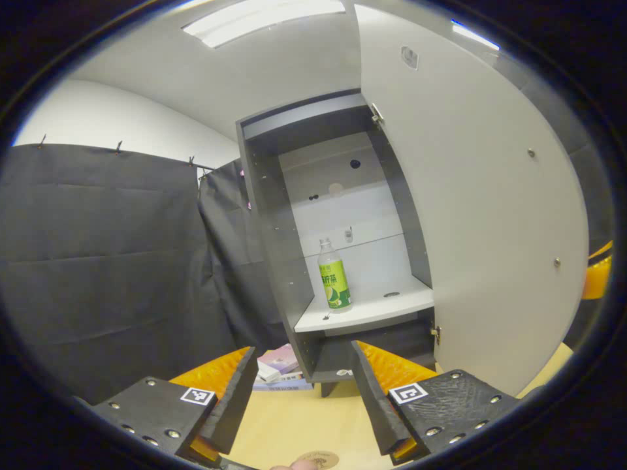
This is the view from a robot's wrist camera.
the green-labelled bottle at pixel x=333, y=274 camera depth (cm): 53.9
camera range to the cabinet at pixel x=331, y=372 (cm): 52.6
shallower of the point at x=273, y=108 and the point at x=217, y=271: point at x=273, y=108
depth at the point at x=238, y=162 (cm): 137.8
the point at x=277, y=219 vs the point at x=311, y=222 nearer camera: point at x=277, y=219
